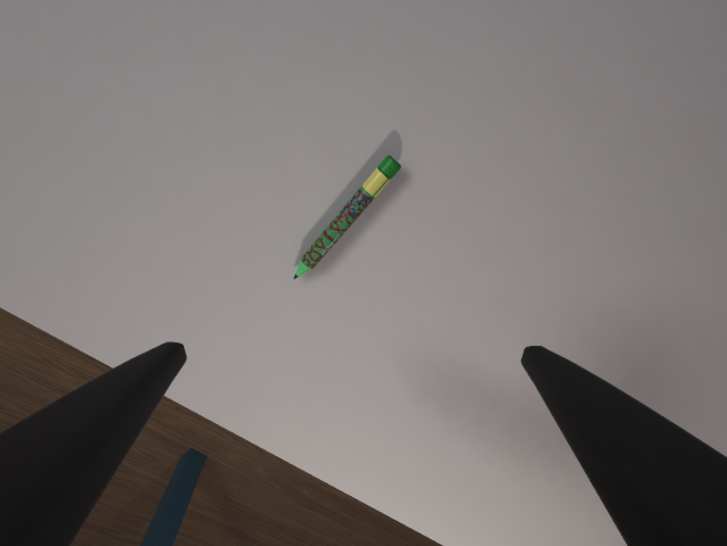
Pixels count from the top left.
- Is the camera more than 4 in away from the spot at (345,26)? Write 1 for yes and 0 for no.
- 1
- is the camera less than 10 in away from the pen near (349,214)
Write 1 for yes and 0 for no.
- 1
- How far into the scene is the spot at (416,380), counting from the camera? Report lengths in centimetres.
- The spot at (416,380) sits about 25.3 cm away.
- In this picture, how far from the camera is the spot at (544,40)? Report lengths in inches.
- Roughly 6.2 in from the viewpoint.
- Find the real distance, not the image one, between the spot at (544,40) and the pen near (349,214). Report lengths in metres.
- About 0.123 m.
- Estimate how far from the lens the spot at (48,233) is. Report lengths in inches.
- The camera is 7.4 in from the spot at (48,233).
